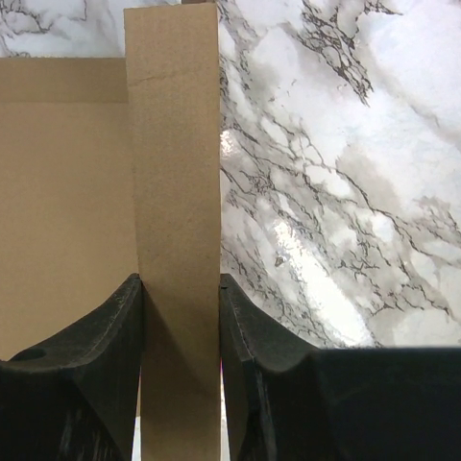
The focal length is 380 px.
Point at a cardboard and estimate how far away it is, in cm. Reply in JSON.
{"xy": [172, 40], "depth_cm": 11.4}
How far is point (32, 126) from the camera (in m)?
0.255
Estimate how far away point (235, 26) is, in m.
0.243
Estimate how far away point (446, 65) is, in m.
0.236
